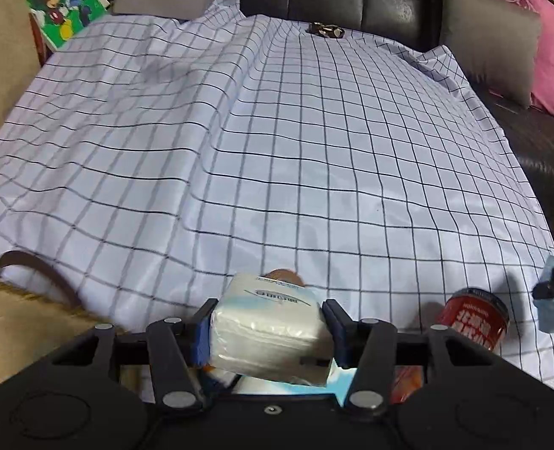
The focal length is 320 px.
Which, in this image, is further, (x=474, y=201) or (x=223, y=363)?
(x=474, y=201)

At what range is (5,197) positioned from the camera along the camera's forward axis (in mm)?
256

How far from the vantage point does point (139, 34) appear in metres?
0.504

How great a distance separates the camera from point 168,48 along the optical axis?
476 millimetres

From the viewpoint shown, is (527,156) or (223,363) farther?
(527,156)

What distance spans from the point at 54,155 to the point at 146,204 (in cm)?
17.1

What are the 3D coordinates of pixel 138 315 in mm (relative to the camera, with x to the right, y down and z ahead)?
(-121, 79, 253)

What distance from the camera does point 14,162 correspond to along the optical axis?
300mm

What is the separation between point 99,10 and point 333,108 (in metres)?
0.674

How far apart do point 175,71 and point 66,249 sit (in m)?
0.316

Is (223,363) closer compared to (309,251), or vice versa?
(223,363)

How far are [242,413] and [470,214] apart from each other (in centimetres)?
42.5

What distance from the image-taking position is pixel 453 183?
411 millimetres

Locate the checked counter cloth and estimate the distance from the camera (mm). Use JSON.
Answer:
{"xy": [271, 146], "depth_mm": 398}

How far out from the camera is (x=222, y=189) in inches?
13.78

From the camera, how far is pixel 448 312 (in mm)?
259

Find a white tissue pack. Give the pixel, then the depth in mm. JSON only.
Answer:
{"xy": [271, 334], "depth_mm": 116}

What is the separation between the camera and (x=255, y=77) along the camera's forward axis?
1.659ft

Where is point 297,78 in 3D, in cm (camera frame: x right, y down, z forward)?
(3.7, -25.9, 52.0)
